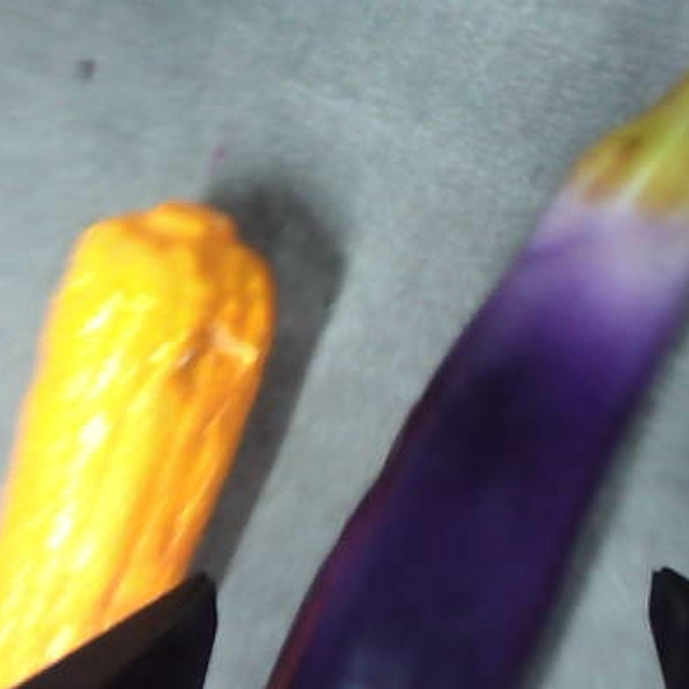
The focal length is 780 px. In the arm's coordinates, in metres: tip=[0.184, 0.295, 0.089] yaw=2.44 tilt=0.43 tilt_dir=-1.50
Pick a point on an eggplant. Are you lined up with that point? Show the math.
Eggplant: pixel (427, 606)
Spot straight below the gripper: (487, 547)
Error right in the picture ~ -0.010 m
Error up in the picture ~ -0.010 m
Picture right, in the arm's axes = (cos(yaw), sin(yaw)) = (cos(2.44), sin(2.44)) = (-0.764, 0.645)
Picture up, in the arm's axes = (-sin(yaw), cos(yaw)) = (-0.645, -0.764)
Move = error right * picture right + error up * picture up = -0.010 * (-0.764, 0.645) + (-0.010) * (-0.645, -0.764) = (0.014, 0.001) m
New position = tip + move = (0.184, 0.295) + (0.014, 0.001) = (0.198, 0.296) m
Distance to move = sqrt(0.014**2 + 0.001**2) = 0.014 m
Lined up (within 0.02 m)? 0.014 < 0.02, so yes
